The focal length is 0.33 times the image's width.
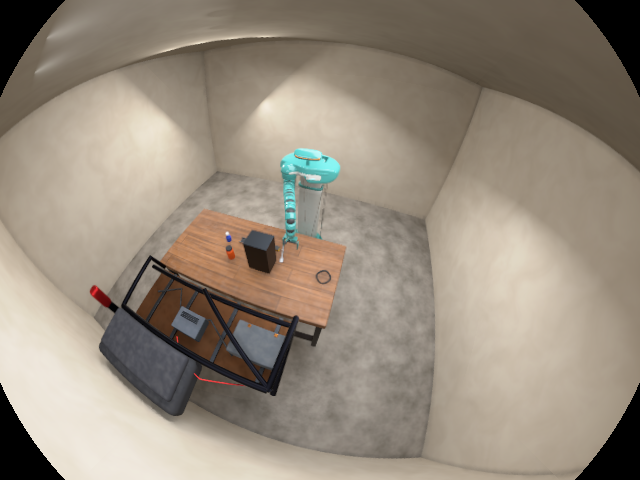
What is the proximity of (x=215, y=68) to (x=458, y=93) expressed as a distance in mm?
3988

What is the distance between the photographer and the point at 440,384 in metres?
1.670

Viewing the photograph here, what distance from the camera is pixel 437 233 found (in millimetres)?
3087

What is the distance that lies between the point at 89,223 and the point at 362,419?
398.1 centimetres

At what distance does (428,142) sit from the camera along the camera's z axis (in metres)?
2.765

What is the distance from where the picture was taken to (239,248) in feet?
6.207

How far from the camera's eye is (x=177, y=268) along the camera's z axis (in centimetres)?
164.5

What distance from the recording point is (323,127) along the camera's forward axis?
3087 millimetres

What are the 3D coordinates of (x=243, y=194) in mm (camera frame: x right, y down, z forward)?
(-1440, -857, 3737)

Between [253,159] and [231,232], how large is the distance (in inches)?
95.15

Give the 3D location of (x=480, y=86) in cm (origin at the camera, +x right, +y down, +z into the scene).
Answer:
(230.9, -220.8, 182.4)

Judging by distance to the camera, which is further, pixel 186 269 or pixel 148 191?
pixel 148 191

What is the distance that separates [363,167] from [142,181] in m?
3.654

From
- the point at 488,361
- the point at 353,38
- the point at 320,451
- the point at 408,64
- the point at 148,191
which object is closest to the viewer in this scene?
the point at 488,361

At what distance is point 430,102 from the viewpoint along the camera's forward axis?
231.5 centimetres

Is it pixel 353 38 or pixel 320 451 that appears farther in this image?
pixel 353 38

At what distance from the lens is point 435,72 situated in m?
1.965

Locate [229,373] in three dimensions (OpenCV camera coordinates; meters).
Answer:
(-0.537, 0.792, 0.999)

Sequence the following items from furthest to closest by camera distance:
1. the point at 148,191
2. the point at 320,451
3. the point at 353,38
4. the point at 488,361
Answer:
the point at 148,191 > the point at 353,38 > the point at 320,451 > the point at 488,361

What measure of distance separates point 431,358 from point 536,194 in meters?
2.106

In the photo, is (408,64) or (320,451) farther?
(408,64)

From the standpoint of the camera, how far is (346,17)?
0.794 metres

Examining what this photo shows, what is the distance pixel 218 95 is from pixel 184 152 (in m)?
1.233
